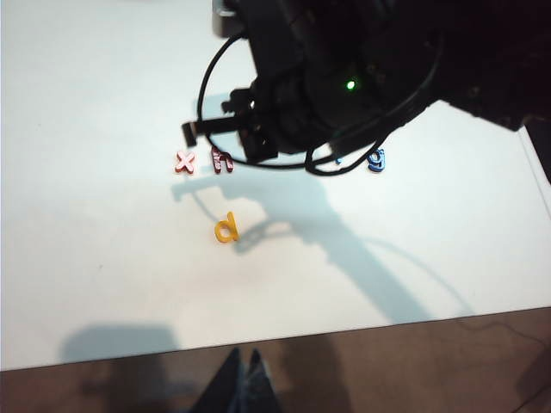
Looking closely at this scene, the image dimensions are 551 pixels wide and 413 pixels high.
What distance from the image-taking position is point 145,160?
1.396 feet

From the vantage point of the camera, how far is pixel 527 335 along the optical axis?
1377mm

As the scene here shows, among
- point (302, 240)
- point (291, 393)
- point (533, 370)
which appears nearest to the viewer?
point (302, 240)

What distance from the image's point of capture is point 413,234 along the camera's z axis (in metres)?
0.48

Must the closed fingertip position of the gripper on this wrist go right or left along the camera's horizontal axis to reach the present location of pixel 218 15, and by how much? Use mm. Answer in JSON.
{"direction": "left", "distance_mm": 39}

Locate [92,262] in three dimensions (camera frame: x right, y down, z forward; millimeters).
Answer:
(-182, 53, 375)

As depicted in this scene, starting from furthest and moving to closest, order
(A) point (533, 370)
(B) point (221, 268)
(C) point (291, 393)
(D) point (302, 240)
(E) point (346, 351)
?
(A) point (533, 370) → (E) point (346, 351) → (C) point (291, 393) → (D) point (302, 240) → (B) point (221, 268)

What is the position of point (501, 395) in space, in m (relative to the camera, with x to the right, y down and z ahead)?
(0.715, 0.615, 1.282)

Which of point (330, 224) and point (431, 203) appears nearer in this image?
point (330, 224)

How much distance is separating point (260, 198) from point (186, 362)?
2.676ft

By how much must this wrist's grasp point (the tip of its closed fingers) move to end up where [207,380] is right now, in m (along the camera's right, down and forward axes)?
(-0.197, 0.440, 0.987)

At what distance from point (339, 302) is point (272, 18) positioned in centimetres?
28.5

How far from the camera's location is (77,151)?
41.1cm

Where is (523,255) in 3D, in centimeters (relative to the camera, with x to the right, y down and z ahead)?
(31.0, 6.2, 50.8)

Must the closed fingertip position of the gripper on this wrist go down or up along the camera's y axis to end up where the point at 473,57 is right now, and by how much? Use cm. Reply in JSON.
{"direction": "up", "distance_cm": 9.7}

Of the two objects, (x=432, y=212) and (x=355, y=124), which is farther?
(x=432, y=212)

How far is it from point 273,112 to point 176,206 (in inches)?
7.21

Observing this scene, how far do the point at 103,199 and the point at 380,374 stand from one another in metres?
1.07

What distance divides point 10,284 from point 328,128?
315mm

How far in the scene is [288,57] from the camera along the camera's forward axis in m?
0.28

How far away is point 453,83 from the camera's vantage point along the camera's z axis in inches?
6.36

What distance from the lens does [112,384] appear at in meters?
1.03

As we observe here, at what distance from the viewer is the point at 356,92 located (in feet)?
0.68

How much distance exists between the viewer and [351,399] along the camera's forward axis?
1152 mm

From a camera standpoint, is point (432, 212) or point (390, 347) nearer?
point (432, 212)

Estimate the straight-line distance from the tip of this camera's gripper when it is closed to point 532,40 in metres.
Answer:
0.15

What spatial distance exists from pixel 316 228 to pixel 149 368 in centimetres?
83.9
